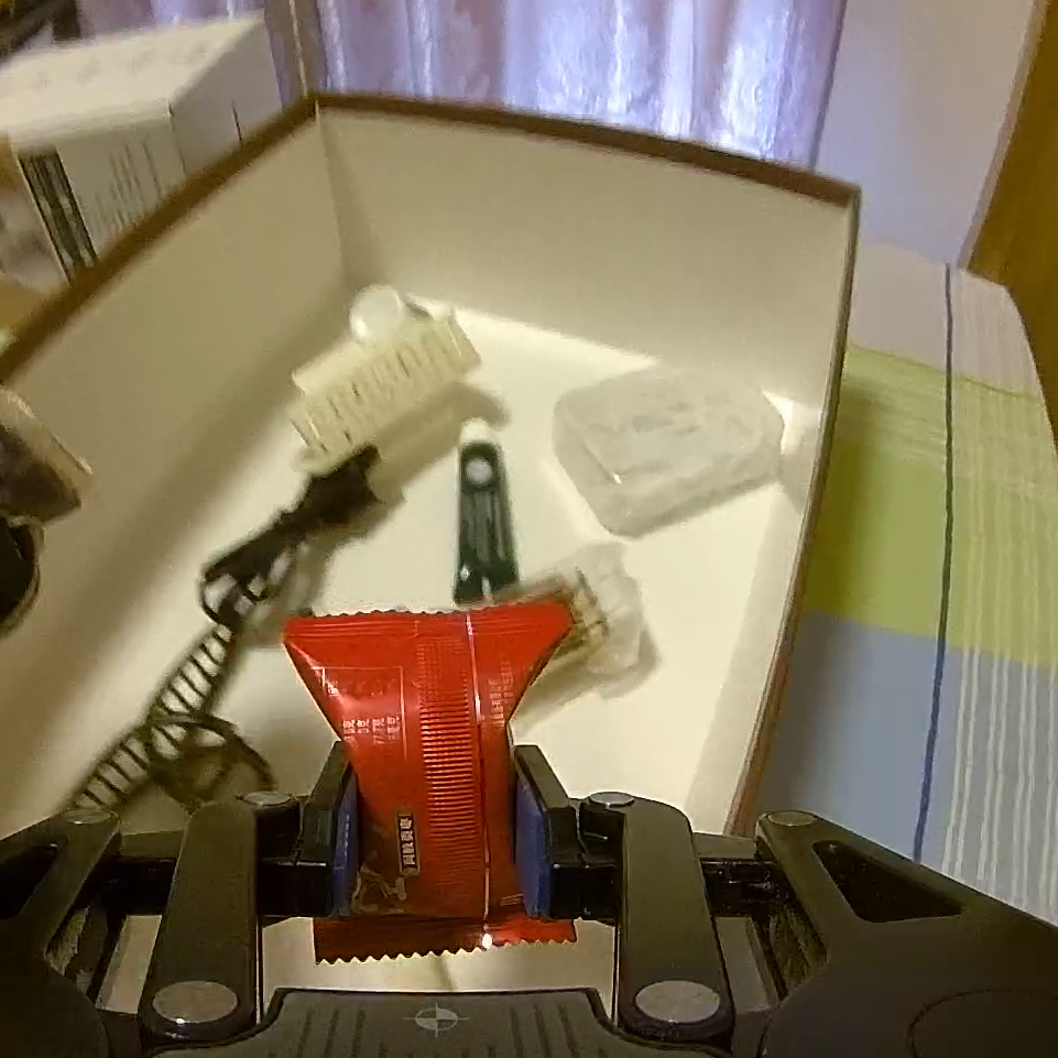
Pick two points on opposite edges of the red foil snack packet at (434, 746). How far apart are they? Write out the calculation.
Actual size ≈ 5.3 cm
Opposite edges: (426, 614), (448, 950)
Size in pixels = √((448 − 426)² + (950 − 614)²) = 337 px
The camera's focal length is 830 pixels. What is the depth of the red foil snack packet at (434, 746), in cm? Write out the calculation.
Depth = focal length × actual size / size in pixels = 830 × 5.3 / 337 = 13.1 cm
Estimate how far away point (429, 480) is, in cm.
34.2
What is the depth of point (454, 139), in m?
0.325
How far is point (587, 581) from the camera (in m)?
0.273
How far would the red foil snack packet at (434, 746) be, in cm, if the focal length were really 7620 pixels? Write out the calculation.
Depth = focal length × actual size / size in pixels = 7620 × 5.3 / 337 = 119.8 cm
